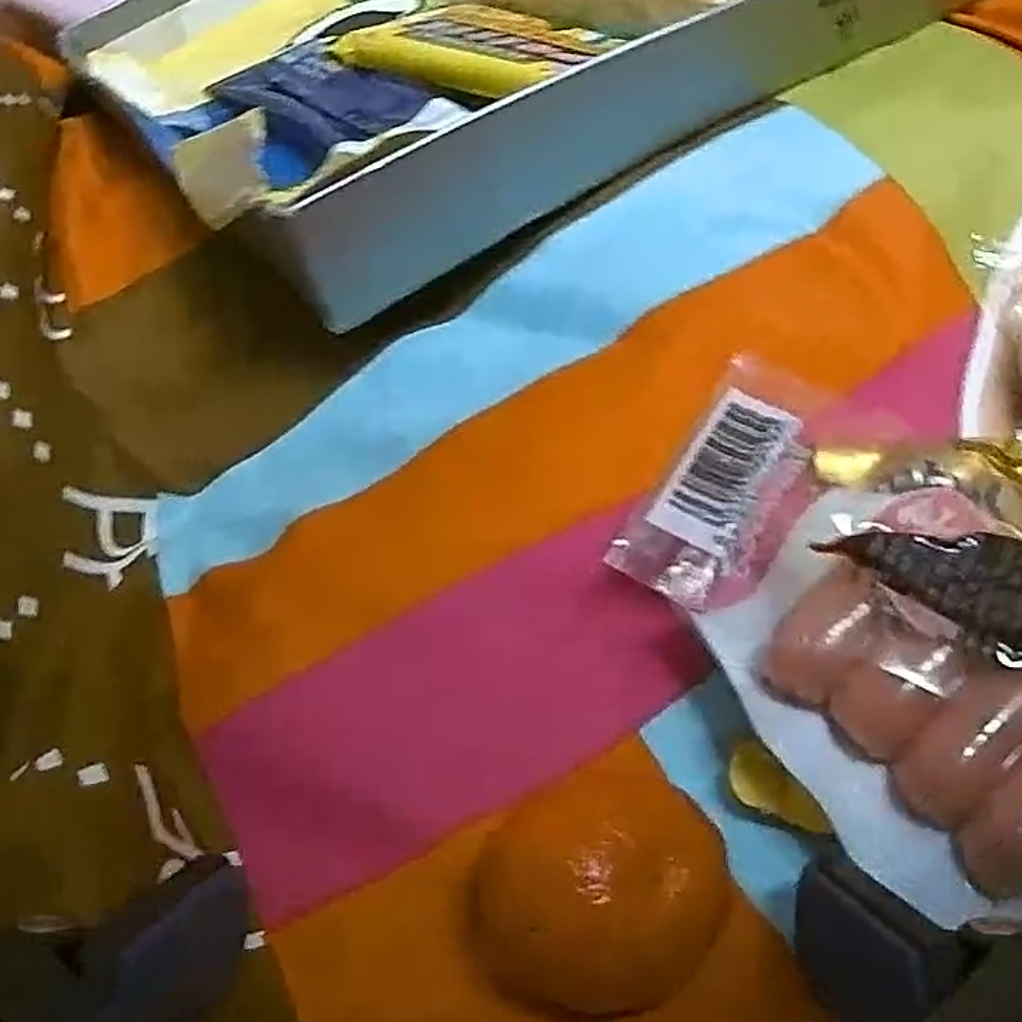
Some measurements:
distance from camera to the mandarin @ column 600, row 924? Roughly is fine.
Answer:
approx. 143 mm
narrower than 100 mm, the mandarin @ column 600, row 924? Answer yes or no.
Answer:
yes
